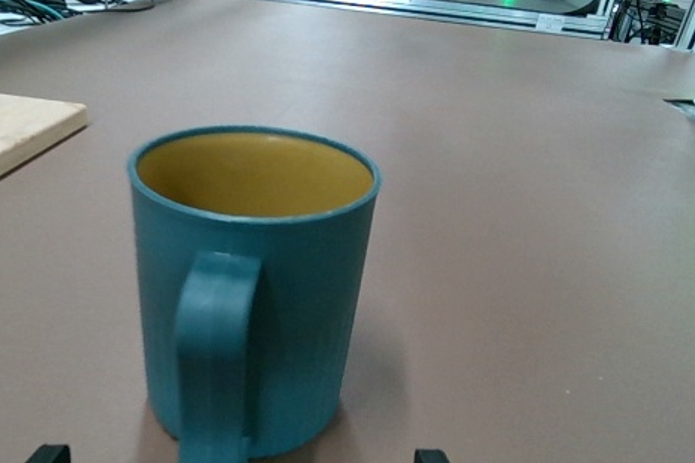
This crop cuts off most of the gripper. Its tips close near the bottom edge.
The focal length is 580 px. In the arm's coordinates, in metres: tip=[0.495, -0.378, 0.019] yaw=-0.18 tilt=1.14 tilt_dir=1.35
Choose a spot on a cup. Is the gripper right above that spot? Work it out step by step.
Cup: pixel (252, 295)
Where the gripper would land: (245, 458)
Gap right in the image ≈ 0.001 m
Gap up in the image ≈ 0.008 m
Image right, in the arm's axes = (cos(yaw), sin(yaw)) = (cos(-0.18), sin(-0.18)) = (0.984, -0.179)
Image up, in the arm's axes = (-sin(yaw), cos(yaw)) = (0.179, 0.984)
Move = gap right * image right + gap up * image up = 0.001 * (0.984, -0.179) + 0.008 * (0.179, 0.984) = (0.002, 0.008) m
Target = tip + move = (0.495, -0.378) + (0.002, 0.008) = (0.497, -0.370) m
Distance to move = sqrt(0.002^2 + 0.008^2) = 0.008 m
Lined up (within 0.02 m)? 0.008 < 0.02, so yes
